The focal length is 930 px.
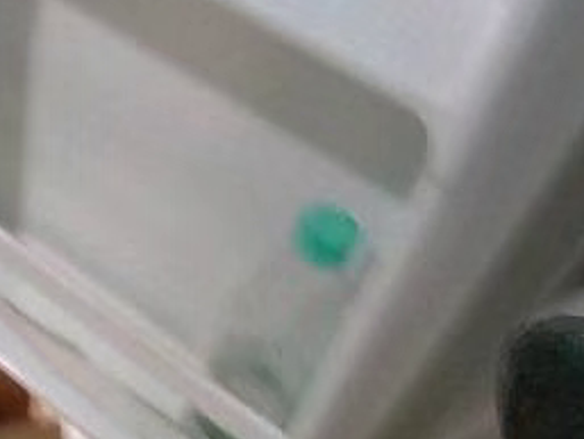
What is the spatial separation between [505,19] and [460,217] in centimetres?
8.4

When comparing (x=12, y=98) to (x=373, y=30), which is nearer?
(x=373, y=30)

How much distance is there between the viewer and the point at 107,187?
1.852 ft

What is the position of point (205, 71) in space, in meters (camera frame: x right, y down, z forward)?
(-0.043, -0.071, 0.453)

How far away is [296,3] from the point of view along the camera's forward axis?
0.351m

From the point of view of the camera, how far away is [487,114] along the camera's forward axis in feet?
1.058

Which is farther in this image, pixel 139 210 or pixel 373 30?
pixel 139 210

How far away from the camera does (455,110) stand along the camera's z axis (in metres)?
0.330

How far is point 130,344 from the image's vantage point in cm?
55.2

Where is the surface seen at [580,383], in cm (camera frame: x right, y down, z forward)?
(2.6, 1.5, 9.0)

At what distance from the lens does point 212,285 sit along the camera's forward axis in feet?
1.768

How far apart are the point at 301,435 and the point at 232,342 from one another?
0.334ft

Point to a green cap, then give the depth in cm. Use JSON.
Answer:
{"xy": [326, 235], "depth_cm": 45.0}

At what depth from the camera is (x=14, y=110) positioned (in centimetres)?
56.8

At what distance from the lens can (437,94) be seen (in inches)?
13.19

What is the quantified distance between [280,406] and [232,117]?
163mm

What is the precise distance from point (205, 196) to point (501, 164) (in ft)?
0.648
